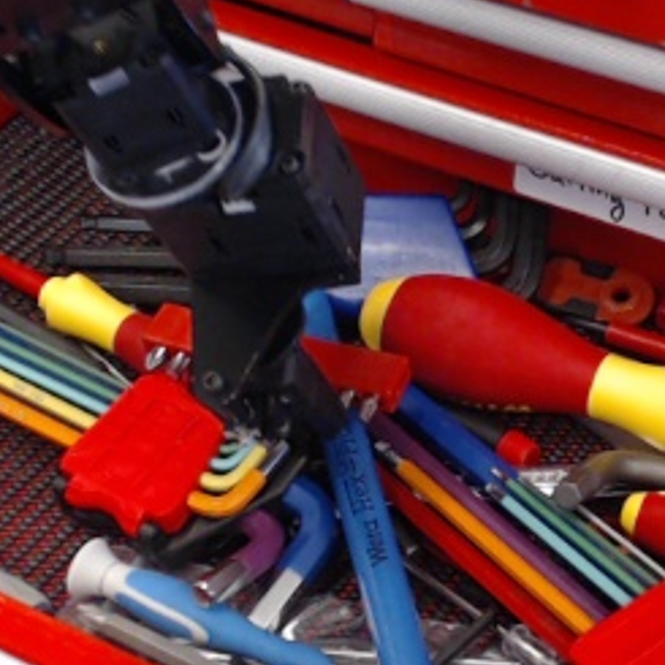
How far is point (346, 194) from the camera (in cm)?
41.4
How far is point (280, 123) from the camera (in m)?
0.390
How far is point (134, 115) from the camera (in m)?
0.371
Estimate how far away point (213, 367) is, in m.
0.418
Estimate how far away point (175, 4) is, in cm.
34.8
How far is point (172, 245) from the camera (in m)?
0.414
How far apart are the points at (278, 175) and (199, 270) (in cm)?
5.2
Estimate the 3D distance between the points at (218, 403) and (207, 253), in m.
0.038
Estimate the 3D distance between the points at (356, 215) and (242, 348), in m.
0.045
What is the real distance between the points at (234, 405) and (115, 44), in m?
0.095
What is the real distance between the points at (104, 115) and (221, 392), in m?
0.078
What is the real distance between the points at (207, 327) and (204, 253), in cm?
1.9
